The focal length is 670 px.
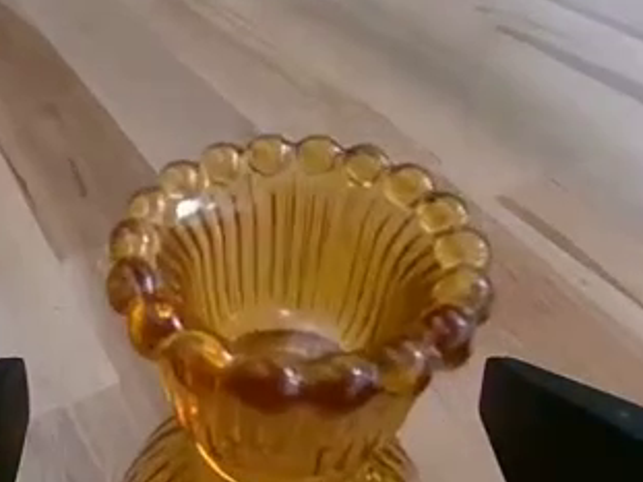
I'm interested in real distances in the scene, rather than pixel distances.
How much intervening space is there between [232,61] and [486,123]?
0.109m

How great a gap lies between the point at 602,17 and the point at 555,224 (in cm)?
16.5

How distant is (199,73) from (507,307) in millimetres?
162

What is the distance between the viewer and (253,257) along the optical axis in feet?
0.268

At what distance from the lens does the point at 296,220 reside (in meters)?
0.081

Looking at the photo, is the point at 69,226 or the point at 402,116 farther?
the point at 402,116

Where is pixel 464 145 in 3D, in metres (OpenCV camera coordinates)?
(0.050, -0.034, 0.256)

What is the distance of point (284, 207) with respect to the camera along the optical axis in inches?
3.14

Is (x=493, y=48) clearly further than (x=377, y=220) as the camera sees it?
Yes

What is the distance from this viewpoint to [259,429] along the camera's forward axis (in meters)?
0.062

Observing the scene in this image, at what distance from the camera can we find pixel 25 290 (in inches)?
7.20

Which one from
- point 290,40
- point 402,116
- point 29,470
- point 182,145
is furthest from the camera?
point 290,40

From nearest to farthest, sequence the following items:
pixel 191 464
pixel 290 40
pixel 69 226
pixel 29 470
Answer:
pixel 191 464 < pixel 29 470 < pixel 69 226 < pixel 290 40

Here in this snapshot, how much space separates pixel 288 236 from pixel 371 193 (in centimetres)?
1.1

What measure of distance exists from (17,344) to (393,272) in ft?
0.427

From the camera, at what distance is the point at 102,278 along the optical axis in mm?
189

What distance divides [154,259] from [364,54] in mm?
253

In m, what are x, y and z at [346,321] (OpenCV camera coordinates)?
(0.003, 0.010, 0.083)

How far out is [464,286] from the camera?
68mm

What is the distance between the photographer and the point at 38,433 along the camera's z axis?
0.150m

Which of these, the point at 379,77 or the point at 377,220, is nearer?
the point at 377,220

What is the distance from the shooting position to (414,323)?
67 millimetres

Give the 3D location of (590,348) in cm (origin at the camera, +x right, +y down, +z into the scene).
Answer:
(7.0, 2.9, 18.9)
